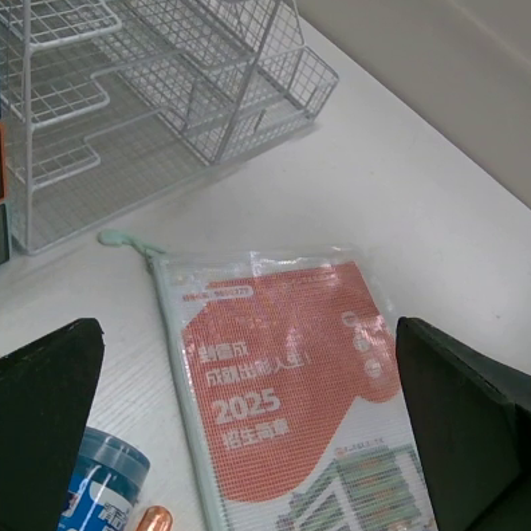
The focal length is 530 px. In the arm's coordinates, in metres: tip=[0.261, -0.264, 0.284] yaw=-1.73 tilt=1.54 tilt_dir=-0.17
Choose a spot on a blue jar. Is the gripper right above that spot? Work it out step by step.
Blue jar: pixel (110, 471)
Going straight down, the gripper lands at: (129, 525)
Gap right in the image ≈ -0.021 m
Gap up in the image ≈ 0.018 m
Image right, in the arm's axes = (cos(yaw), sin(yaw)) = (cos(-1.73), sin(-1.73)) = (-0.159, -0.987)
Image up, in the arm's axes = (-sin(yaw), cos(yaw)) = (0.987, -0.159)
Move = gap right × image right + gap up × image up = -0.021 × (-0.159, -0.987) + 0.018 × (0.987, -0.159) = (0.021, 0.018) m
New position = tip + move = (0.261, -0.264) + (0.021, 0.018) = (0.282, -0.246) m
Length of the move = √(0.021² + 0.018²) = 0.028 m
Lined up (within 0.02 m)? 0.028 ≥ 0.02, so no
